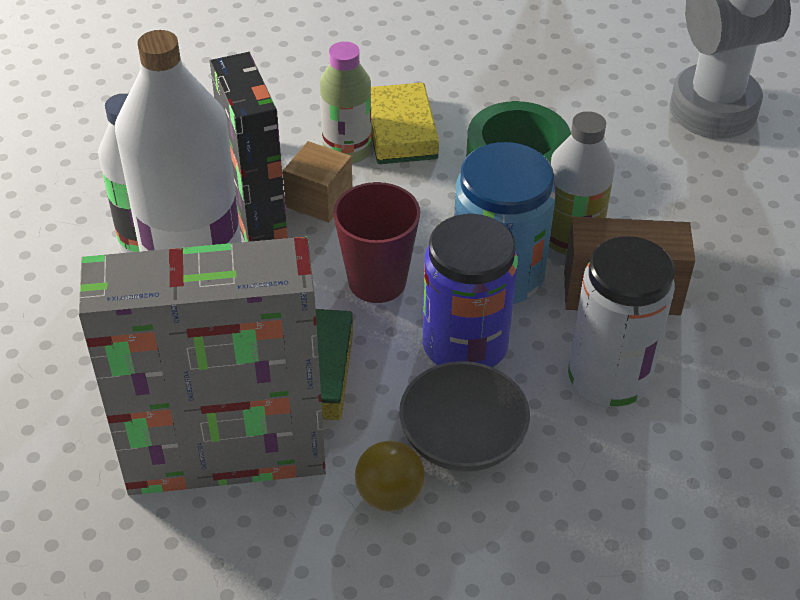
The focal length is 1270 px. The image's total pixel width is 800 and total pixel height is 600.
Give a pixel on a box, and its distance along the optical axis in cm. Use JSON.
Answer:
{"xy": [252, 146], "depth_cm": 113.2}

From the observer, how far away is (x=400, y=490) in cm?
100.0

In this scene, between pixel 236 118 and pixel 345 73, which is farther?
pixel 345 73

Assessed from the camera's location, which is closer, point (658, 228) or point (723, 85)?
point (658, 228)

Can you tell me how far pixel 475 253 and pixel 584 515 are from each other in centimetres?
23.2

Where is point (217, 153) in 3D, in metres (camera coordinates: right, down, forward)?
(-0.144, -0.115, 0.998)

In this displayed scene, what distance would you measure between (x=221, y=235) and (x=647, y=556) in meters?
0.434

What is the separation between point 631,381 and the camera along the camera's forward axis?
1.078m

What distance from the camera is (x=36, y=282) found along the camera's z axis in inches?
47.41

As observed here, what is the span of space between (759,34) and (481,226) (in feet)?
1.329

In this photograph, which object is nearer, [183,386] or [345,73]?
[183,386]

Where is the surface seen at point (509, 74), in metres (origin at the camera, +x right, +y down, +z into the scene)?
(0.123, -0.253, 1.423)

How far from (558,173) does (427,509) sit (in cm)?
33.1

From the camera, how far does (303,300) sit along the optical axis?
2.942 feet

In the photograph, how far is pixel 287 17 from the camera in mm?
1492

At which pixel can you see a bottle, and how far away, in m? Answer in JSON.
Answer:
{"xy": [580, 179], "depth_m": 1.142}

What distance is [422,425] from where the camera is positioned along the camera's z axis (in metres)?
1.086

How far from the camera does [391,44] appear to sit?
1458mm

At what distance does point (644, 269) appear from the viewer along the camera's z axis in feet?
3.343
